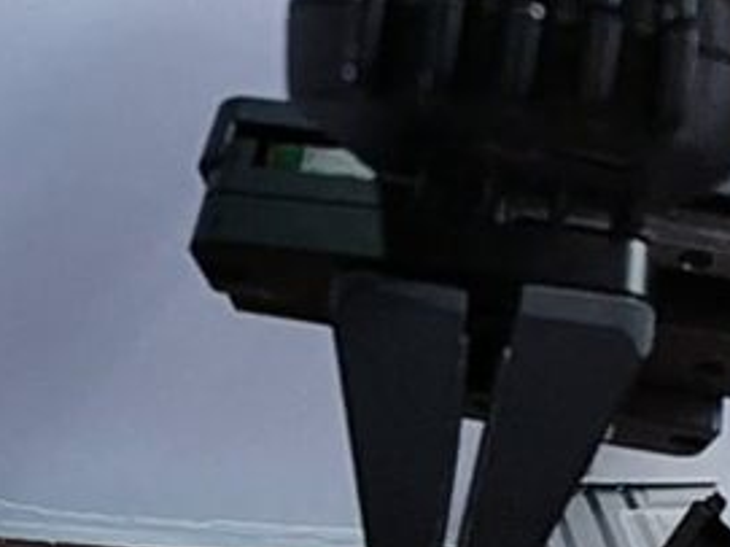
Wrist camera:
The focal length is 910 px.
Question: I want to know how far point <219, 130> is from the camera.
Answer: 5.6 in.

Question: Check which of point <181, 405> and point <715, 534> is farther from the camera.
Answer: Point <181, 405>.

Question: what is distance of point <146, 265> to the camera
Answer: 21.0 in.

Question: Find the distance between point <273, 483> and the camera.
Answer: 24.1 in.

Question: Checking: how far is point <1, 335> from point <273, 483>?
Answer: 8.3 in.

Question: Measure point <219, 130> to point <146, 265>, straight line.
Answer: 16.0 in.

